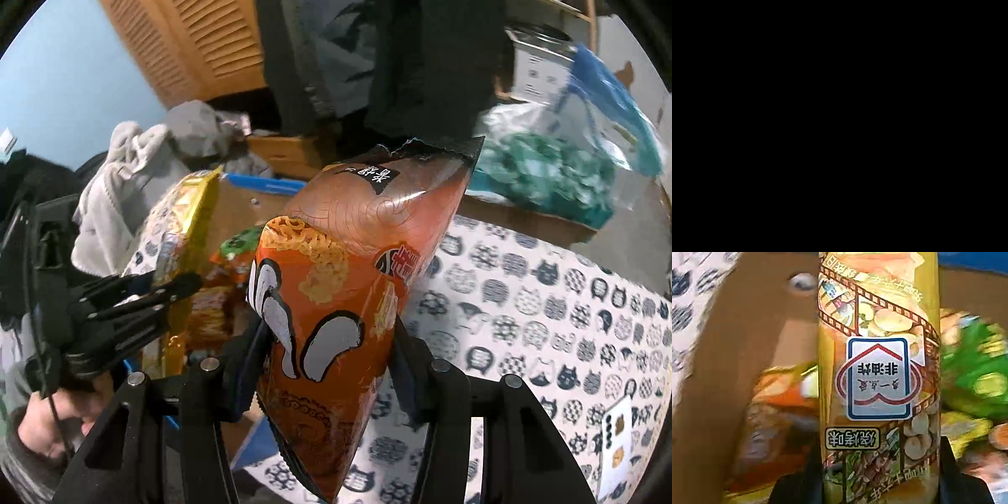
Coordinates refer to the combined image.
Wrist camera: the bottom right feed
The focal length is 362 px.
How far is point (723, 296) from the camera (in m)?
0.20
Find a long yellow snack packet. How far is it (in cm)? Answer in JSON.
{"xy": [880, 332], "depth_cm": 10.4}
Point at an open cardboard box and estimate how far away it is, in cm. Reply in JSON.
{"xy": [714, 379], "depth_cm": 20.1}
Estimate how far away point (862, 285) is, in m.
0.11
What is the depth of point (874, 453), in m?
0.10
